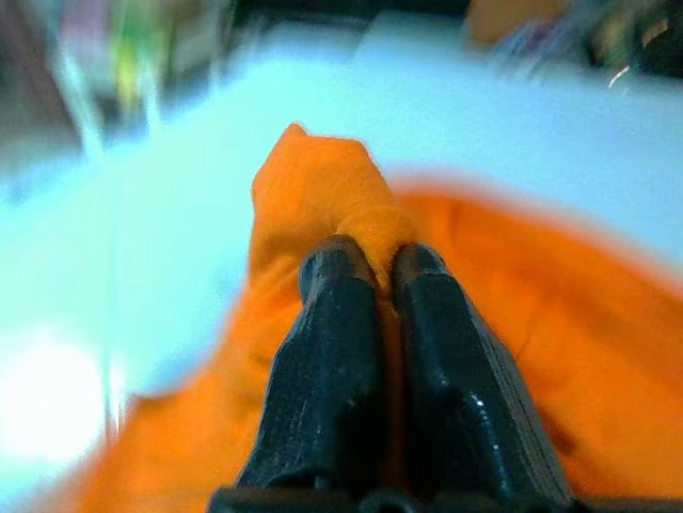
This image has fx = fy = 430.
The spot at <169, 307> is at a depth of 26.8cm.
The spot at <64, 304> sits 27.0cm from the camera.
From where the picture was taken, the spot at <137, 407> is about 20.6cm away.
